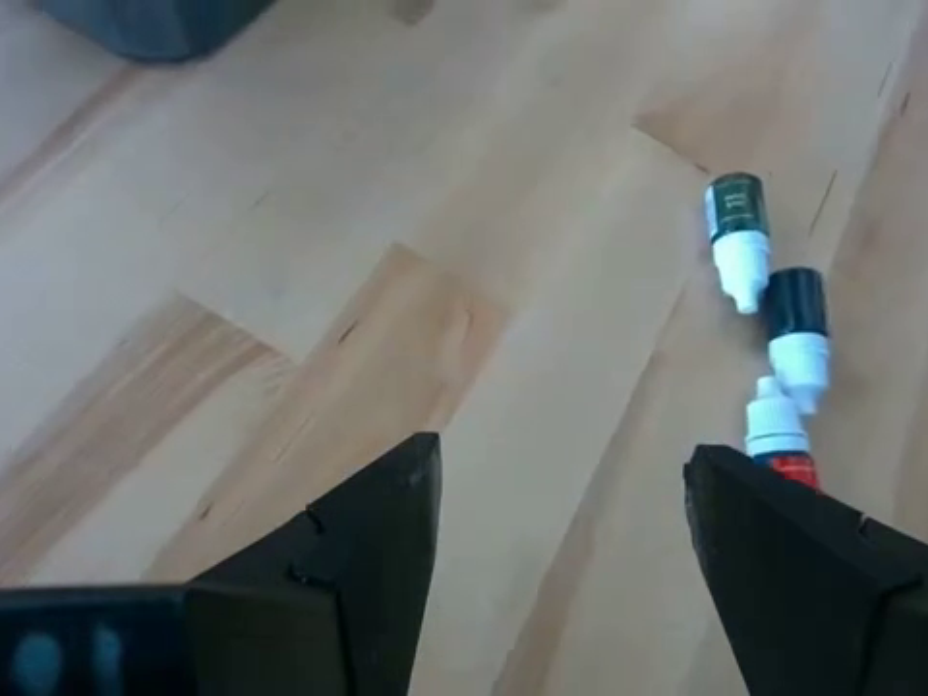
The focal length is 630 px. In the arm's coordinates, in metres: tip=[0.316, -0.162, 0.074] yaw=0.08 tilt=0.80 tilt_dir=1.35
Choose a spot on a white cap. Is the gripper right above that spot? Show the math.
White cap: pixel (741, 250)
Spot straight below the gripper: (468, 525)
Offset right in the picture ≈ 0.085 m
Offset up in the picture ≈ 0.089 m
Picture right, in the arm's axes = (cos(yaw), sin(yaw)) = (cos(0.08), sin(0.08)) = (0.997, 0.080)
Picture up, in the arm's axes = (-sin(yaw), cos(yaw)) = (-0.080, 0.997)
Move = offset right × picture right + offset up × picture up = 0.085 × (0.997, 0.080) + 0.089 × (-0.080, 0.997) = (0.078, 0.096) m
Goal = tip + move = (0.316, -0.162) + (0.078, 0.096) = (0.394, -0.066) m
Distance to move = √(0.078² + 0.096²) = 0.124 m
Lined up (within 0.02 m)? 0.124 ≥ 0.02, so no
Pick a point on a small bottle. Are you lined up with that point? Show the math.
Small bottle: pixel (735, 213)
Spot straight below the gripper: (468, 525)
Offset right in the picture ≈ 0.085 m
Offset up in the picture ≈ 0.105 m
Picture right, in the arm's axes = (cos(yaw), sin(yaw)) = (cos(0.08), sin(0.08)) = (0.997, 0.080)
Picture up, in the arm's axes = (-sin(yaw), cos(yaw)) = (-0.080, 0.997)
Move = offset right × picture right + offset up × picture up = 0.085 × (0.997, 0.080) + 0.105 × (-0.080, 0.997) = (0.076, 0.111) m
Goal = tip + move = (0.316, -0.162) + (0.076, 0.111) = (0.392, -0.051) m
Distance to move = √(0.076² + 0.111²) = 0.135 m
Lined up (within 0.02 m)? 0.135 ≥ 0.02, so no
